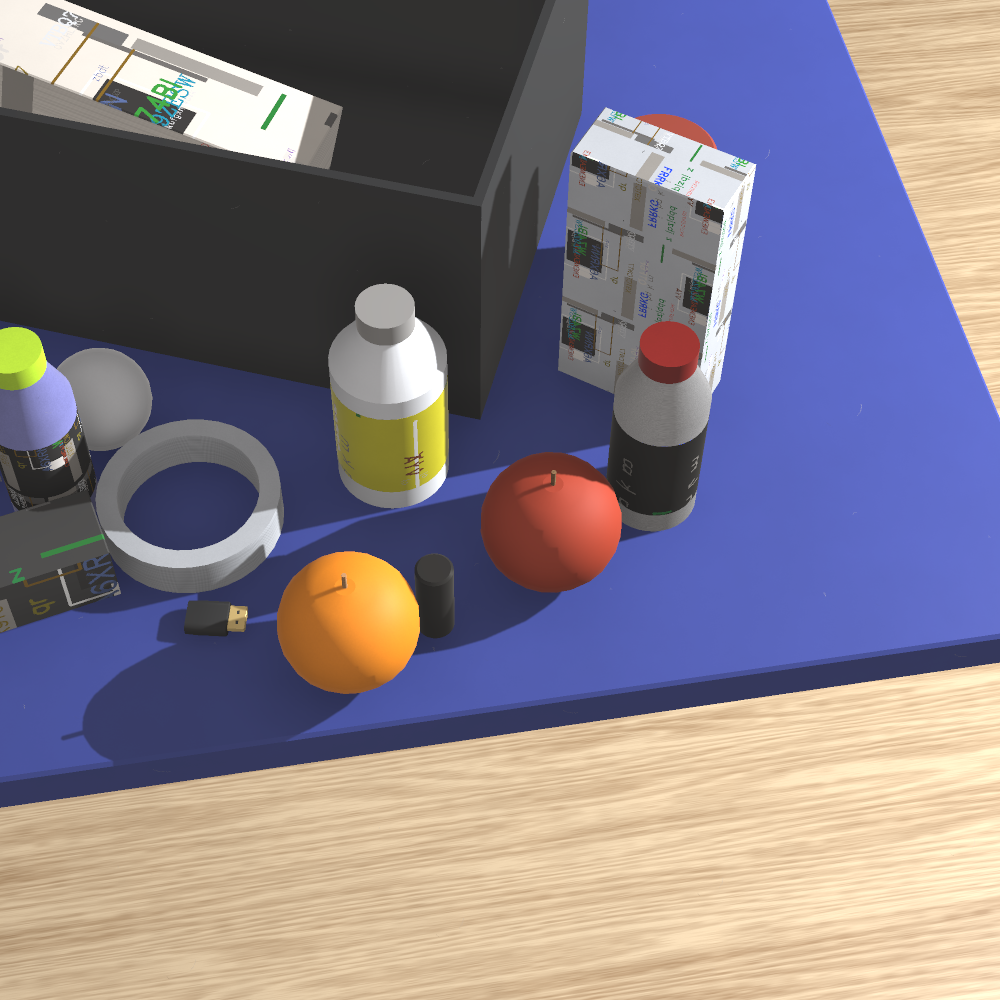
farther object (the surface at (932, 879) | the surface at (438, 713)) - the surface at (932, 879)
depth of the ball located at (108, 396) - 100.8 centimeters
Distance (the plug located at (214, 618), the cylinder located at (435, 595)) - 12.0 centimeters
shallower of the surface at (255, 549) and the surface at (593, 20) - the surface at (255, 549)
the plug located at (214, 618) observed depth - 97.6 centimeters
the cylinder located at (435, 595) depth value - 94.6 centimeters
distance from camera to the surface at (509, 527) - 95.4 centimeters
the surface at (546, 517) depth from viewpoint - 94.8 centimeters
